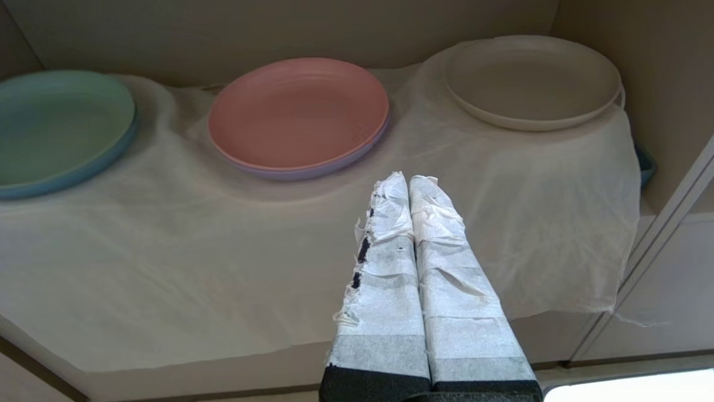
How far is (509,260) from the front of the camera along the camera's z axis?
0.443 metres

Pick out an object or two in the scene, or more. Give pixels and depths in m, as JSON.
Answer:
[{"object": "pink plate", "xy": [297, 112], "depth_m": 0.488}]

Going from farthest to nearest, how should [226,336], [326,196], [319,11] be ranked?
[319,11], [226,336], [326,196]

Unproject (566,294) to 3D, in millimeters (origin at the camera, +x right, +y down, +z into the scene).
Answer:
(250, 112, 477)

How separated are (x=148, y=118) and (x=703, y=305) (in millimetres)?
784

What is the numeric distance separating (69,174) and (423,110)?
367mm

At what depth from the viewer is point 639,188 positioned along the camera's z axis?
427 mm

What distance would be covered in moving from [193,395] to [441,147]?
61.4 centimetres

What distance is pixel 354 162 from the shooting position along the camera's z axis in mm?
411

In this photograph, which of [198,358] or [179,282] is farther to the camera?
[198,358]

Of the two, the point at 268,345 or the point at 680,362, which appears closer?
the point at 268,345

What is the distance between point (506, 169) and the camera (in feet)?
1.375

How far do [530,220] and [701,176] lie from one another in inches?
6.76

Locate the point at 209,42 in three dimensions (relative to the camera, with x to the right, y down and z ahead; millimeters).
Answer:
(-217, -233, 623)

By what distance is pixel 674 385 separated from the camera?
1.498 ft

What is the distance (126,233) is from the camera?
390 mm

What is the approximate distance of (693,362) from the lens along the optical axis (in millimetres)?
698

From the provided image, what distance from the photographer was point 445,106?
0.473 meters
